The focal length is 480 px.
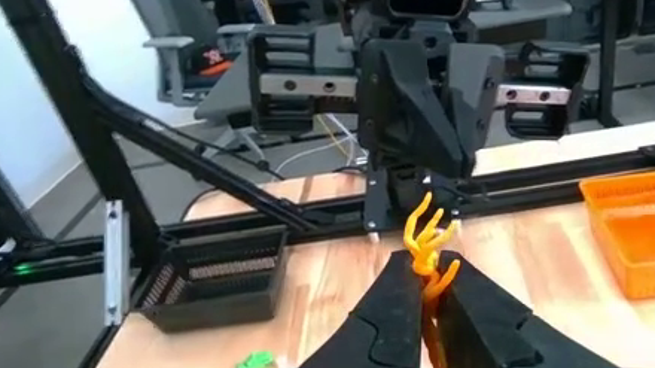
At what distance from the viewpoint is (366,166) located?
0.75 m

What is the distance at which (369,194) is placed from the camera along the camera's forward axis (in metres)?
0.67

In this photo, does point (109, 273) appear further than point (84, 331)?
No

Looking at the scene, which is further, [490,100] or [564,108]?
[564,108]

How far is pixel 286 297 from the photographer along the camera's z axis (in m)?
0.57

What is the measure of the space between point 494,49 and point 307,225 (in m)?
0.44

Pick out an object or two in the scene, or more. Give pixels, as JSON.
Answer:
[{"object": "orange trinket", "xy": [426, 242]}]

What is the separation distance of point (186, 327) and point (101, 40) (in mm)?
2863

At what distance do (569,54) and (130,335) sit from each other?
543 mm

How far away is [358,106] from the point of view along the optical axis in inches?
10.00

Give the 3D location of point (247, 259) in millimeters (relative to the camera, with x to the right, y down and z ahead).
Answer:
(-95, 94, 610)

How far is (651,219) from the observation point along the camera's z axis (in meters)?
0.52

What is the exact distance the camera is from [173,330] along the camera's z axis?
0.56 metres

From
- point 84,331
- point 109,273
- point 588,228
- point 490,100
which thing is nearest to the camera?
point 490,100

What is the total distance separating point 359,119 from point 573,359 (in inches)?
8.16

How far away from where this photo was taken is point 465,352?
7.3 centimetres

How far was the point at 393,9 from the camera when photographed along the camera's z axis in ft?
0.85

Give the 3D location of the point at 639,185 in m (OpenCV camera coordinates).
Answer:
(0.361, 0.001, 0.516)
